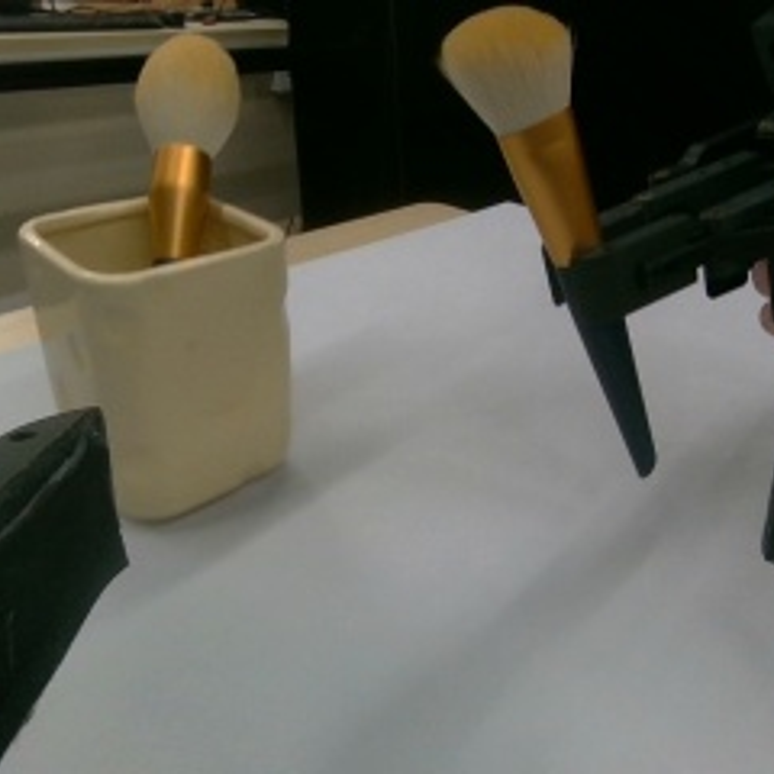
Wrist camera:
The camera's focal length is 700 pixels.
Operator: To move the cream square cup closer to the middle of the picture, which way would it have to go, left or right?
A) right
B) left
Robot: A)
Operator: If every pixel's x were replaced by width minus x, which side would the gripped brush at [504, 59] land on, right or left?
A) right
B) left
Robot: B)
Operator: Reading the objects left to right like words in a sentence, does the cream square cup come after or before the gripped brush at [504, 59]?
A) before
B) after
Robot: A)
Operator: If pixel rows were numbered from the bottom of the photo upward, which of the cream square cup or the gripped brush at [504, 59] would sit on a lower-numbered row?
A) the cream square cup
B) the gripped brush
Robot: A)
Operator: Would the NumPy slice img[:, :img.shape[1] // 2] include the makeup brush at [188, 95]?
A) no
B) yes
Robot: B)
